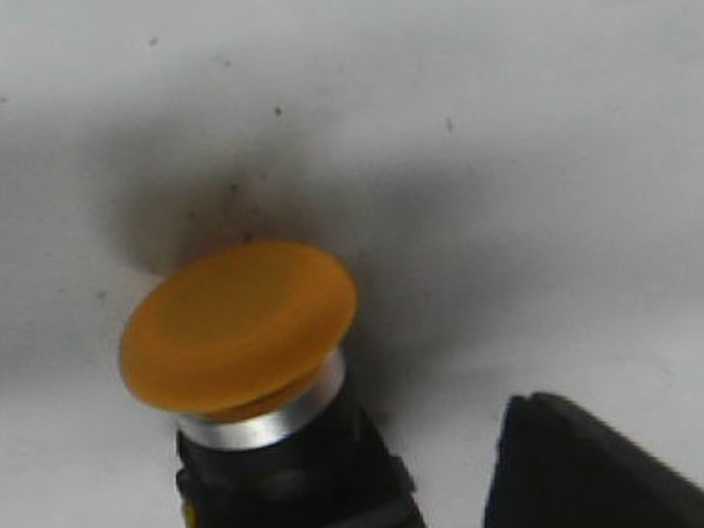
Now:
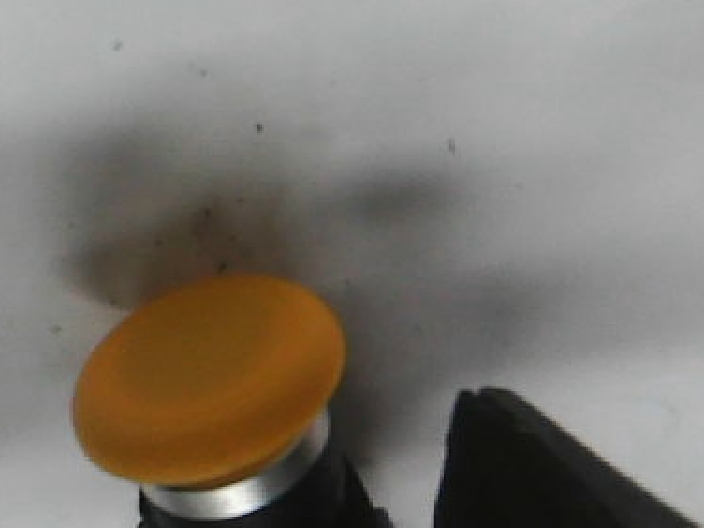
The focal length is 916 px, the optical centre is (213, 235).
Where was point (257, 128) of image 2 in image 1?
[276, 111]
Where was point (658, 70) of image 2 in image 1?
[634, 53]
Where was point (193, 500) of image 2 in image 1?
[225, 432]
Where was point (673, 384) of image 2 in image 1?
[666, 346]
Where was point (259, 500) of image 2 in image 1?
[282, 432]
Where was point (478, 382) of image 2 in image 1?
[484, 344]
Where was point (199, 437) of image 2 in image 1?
[228, 371]
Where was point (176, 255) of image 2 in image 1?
[207, 227]
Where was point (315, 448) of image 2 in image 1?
[332, 387]
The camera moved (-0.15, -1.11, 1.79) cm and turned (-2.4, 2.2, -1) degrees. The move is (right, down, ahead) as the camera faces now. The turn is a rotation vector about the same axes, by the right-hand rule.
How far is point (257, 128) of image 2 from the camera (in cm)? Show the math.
In image 1: (276, 111)
Lens distortion: small
With the camera's turn undone = (276, 111) rotated by (2.4, -2.2, 1) degrees = (244, 73)
Shift in y = 73 - 128 = -55 px
Pixels from centre = 73 - 235 = -162 px
Depth = (focal length * move down - pixels from centre * move ahead) / shift = (916 * (-1.11) - (-162) * 1.79) / (-55) = (-1016.76 - (-289.98)) / (-55) = -726.78 / (-55) = 13.2 cm
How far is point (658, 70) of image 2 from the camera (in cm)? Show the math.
In image 1: (634, 53)
Lens distortion: small
With the camera's turn undone = (634, 53) rotated by (2.4, -2.2, 1) degrees = (599, 23)
Shift in x = 599 - 658 = -59 px
Pixels from centre = 599 - 213 = 386 px
Depth = (focal length * move right - pixels from centre * move ahead) / shift = (916 * (-0.15) - 386 * 1.79) / (-59) = (-137.4 - 690.94) / (-59) = -828.34 / (-59) = 14.0 cm
